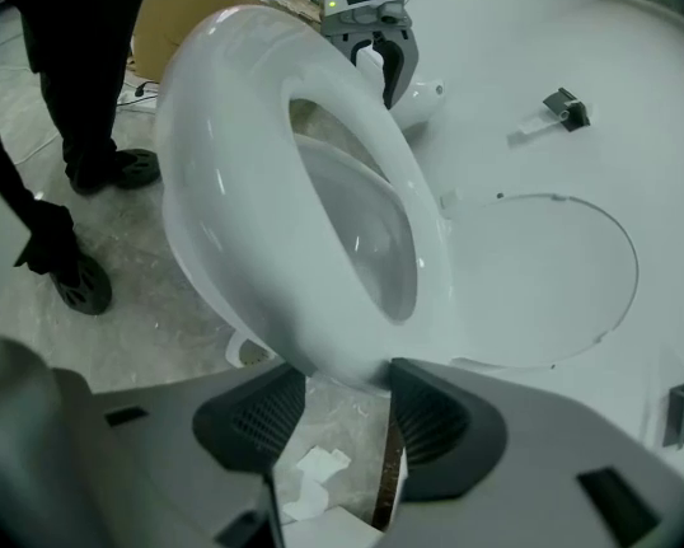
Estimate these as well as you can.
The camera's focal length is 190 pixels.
Could you check which is nearer to the camera, pixel <511, 253> or pixel <460, 188>?
A) pixel <460, 188>
B) pixel <511, 253>
B
How far away from the viewer does pixel <331, 139> sit?
A) 94.9 cm
B) 318.1 cm
C) 173.8 cm
D) 582.4 cm
A
Using depth, how far is pixel <331, 139> from pixel <430, 157>?
A) 97.6 cm
B) 43.5 cm
C) 29.0 cm
D) 65.2 cm
D
Give an estimate of the distance between pixel <497, 146> and pixel <511, 253>.
A) 156.0 cm
B) 82.6 cm
B
Can you tell how far pixel <432, 120> is from the camera?
A) 51.9 cm
B) 110.4 cm
B
How far is pixel <497, 146> from where the picture was taken?
A) 42.2 cm
B) 69.6 cm
B
